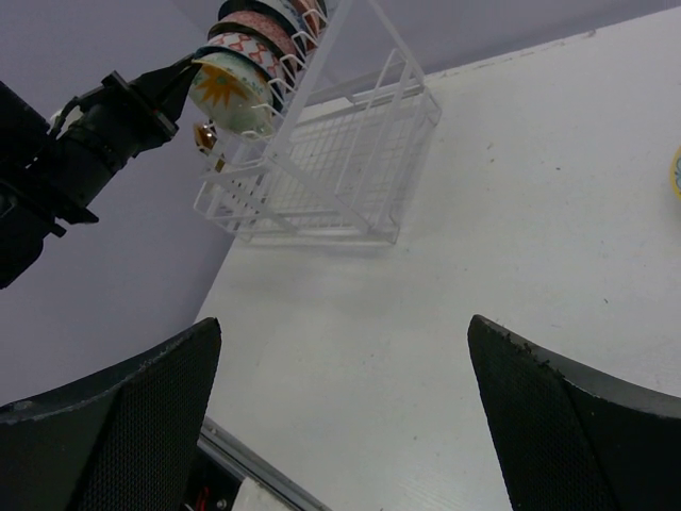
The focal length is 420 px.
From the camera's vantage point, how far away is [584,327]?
0.408 meters

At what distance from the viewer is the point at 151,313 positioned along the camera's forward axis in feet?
2.819

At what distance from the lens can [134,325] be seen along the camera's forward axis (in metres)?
0.837

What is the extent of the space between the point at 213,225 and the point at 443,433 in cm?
69.0

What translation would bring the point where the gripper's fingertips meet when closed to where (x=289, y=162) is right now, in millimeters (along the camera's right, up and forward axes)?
(-66, 131, 326)

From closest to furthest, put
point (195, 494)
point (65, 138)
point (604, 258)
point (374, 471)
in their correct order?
point (65, 138)
point (604, 258)
point (374, 471)
point (195, 494)

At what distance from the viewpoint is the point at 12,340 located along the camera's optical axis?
699 mm

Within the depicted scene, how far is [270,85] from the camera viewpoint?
18.97 inches

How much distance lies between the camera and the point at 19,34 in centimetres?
67.5

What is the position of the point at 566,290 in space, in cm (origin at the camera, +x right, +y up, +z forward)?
(22.8, -2.9, 43.5)

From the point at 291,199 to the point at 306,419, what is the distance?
1.470 ft

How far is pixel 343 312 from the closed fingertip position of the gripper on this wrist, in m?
0.477

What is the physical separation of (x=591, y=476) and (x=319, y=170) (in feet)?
2.623

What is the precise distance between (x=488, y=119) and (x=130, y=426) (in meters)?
0.632

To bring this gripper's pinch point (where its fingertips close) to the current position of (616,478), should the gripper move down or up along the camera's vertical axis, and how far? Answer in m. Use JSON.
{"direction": "down", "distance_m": 0.018}

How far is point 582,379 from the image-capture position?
8.7cm

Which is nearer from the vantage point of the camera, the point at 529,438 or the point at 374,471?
the point at 529,438

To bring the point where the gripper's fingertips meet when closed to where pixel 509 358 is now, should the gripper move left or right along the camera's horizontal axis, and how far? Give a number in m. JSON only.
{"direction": "right", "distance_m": 0.044}

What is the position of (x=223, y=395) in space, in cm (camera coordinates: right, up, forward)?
(-21.3, -22.7, 71.1)

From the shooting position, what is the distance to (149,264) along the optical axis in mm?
849

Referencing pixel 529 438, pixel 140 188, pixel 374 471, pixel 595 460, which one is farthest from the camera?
pixel 140 188

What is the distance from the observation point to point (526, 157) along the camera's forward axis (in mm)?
541

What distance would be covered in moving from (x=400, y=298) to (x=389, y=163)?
25.6 centimetres

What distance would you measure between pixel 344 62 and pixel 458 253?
498 mm

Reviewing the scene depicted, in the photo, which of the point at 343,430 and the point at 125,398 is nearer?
the point at 125,398

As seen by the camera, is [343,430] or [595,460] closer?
[595,460]

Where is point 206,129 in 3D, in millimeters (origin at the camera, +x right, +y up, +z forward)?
(-280, 262, 821)
